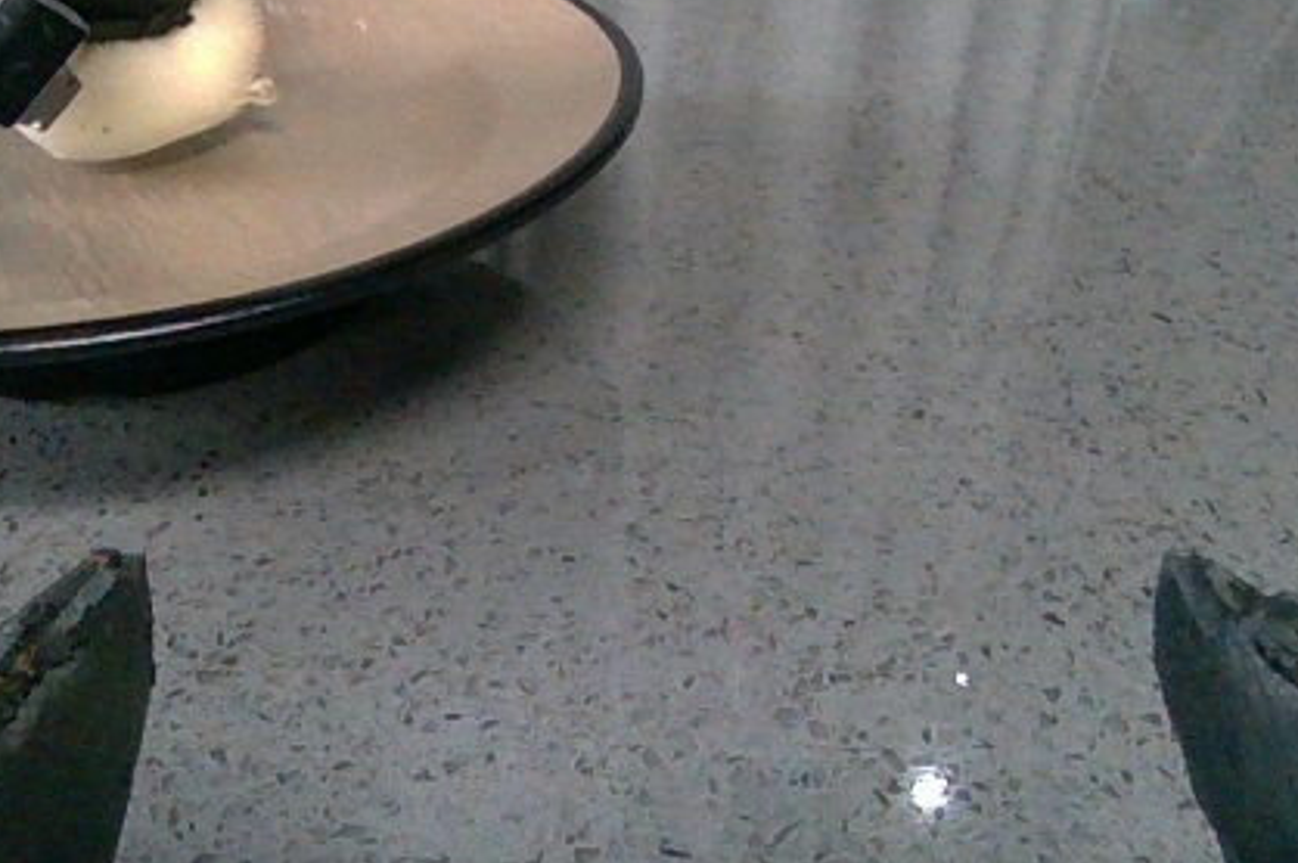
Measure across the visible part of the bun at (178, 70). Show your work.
Real size ≈ 5.6 cm
Endpoints: (72, 160), (255, 6)
Size in the image = √((255 - 72)² + (160 - 6)²) = 239 px
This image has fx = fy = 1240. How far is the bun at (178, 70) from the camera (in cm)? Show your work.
Distance from the camera = focal length · real size / size in the image = 1240 · 5.6 / 239 = 29.1 cm
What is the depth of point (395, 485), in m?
0.223
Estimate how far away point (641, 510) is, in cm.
21.6
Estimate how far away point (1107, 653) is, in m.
0.187
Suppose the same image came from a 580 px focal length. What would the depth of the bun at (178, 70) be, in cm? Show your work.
Distance from the camera = focal length · real size / size in the image = 580 · 5.6 / 239 = 13.6 cm
